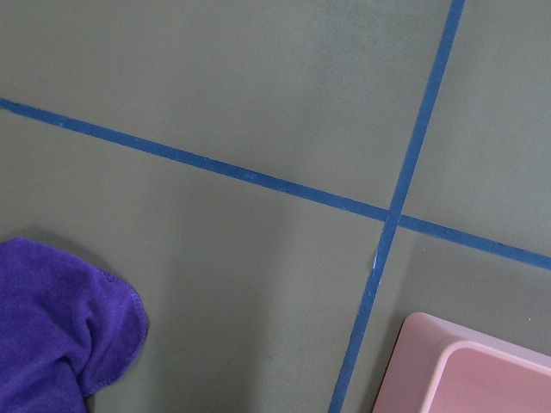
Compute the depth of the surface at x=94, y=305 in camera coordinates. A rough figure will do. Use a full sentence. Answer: The distance between the lens and the surface at x=94, y=305 is 32 centimetres.
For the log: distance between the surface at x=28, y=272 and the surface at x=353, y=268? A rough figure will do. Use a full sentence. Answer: Measured in 3D, the distance from the surface at x=28, y=272 to the surface at x=353, y=268 is 26 centimetres.
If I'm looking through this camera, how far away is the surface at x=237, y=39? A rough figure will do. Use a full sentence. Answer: The image puts the surface at x=237, y=39 at a depth of 33 centimetres.
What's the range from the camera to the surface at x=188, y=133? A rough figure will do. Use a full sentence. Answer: The image puts the surface at x=188, y=133 at a depth of 33 centimetres.
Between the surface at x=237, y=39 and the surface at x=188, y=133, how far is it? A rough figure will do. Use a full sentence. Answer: Measured in 3D, the distance from the surface at x=188, y=133 to the surface at x=237, y=39 is 9 centimetres.
